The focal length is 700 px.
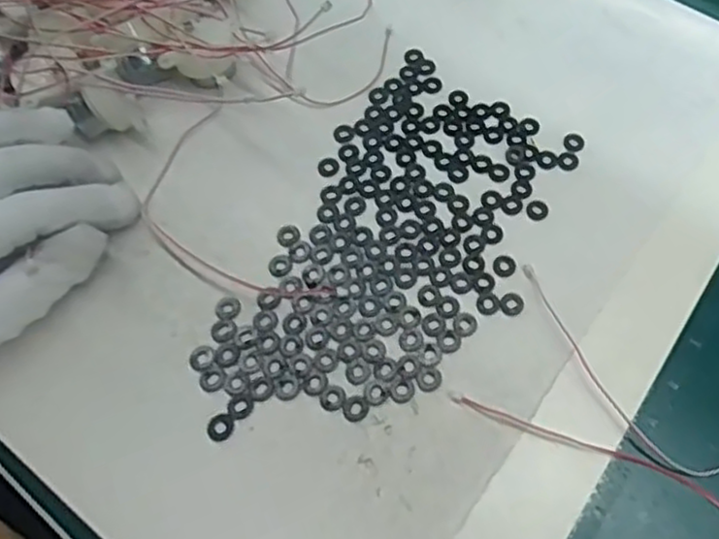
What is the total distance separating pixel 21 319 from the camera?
0.33m

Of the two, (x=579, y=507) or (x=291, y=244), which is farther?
(x=291, y=244)

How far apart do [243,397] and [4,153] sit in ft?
0.50

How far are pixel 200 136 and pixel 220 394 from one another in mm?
135

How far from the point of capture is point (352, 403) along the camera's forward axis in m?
0.31

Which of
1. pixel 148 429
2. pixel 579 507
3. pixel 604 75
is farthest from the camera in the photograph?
pixel 604 75

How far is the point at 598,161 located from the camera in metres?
0.34

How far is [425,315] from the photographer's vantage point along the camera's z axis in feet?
1.05

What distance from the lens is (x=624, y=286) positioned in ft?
1.02

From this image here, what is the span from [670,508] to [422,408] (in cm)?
10.6

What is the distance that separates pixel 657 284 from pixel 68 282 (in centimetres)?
26.1

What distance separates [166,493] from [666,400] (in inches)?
8.06

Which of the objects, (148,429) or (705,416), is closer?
(705,416)

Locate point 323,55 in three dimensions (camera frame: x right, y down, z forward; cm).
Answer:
(-1.8, -11.4, 36.8)

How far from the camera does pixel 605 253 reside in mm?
318

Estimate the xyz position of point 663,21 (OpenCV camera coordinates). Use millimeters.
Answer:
(176, -143, 368)

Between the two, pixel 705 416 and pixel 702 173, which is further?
pixel 702 173

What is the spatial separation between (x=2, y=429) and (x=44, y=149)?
119 millimetres

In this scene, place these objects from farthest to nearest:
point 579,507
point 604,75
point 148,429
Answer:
point 604,75 → point 148,429 → point 579,507

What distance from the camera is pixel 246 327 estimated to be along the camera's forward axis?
331mm

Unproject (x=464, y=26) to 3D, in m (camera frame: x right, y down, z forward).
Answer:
(0.060, -0.138, 0.379)

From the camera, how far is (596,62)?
362mm

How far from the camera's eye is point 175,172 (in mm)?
367
